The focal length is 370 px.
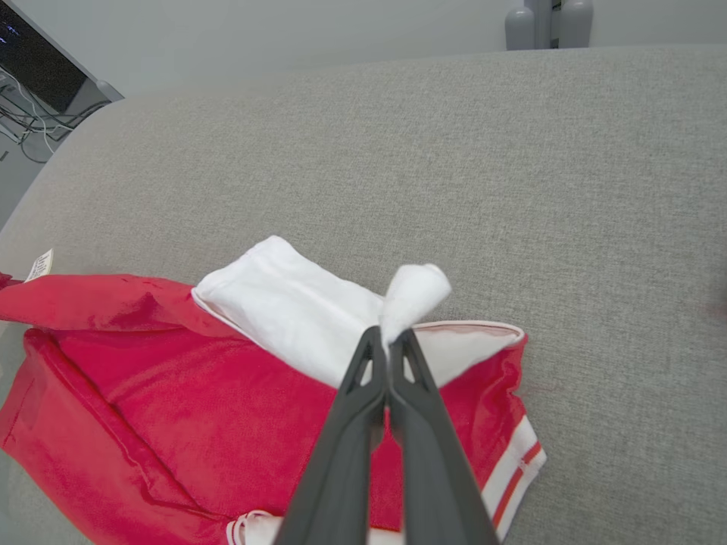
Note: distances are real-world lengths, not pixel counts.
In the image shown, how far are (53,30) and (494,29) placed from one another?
2.974ft

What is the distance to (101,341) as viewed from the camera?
0.29m

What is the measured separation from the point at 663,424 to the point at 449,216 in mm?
151

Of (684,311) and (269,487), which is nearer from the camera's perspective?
(684,311)

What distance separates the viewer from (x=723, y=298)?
0.16 meters

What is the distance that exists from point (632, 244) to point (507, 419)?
0.11m

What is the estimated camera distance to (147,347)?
270 mm

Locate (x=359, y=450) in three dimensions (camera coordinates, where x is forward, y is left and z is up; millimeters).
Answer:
(64, 1, -32)

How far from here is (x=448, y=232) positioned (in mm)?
224

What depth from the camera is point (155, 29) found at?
2.417 feet

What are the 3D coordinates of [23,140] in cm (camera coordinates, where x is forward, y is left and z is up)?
(139.2, 122.1, 47.3)

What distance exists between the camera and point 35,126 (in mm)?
1362

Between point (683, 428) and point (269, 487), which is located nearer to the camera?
point (683, 428)

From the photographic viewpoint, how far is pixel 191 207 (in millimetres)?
333

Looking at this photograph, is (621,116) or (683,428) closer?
(683,428)

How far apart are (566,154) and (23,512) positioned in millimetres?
481

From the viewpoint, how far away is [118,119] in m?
0.51

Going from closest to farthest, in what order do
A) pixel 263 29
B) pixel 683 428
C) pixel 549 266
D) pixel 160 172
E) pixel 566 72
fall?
1. pixel 683 428
2. pixel 549 266
3. pixel 566 72
4. pixel 160 172
5. pixel 263 29

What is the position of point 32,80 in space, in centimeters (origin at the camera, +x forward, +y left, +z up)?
(128.4, 108.9, 63.2)

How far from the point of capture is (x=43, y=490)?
0.859 feet

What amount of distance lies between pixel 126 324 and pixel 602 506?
0.950ft

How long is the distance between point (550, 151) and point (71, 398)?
365 millimetres

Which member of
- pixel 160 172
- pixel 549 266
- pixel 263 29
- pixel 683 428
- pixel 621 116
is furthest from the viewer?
pixel 263 29
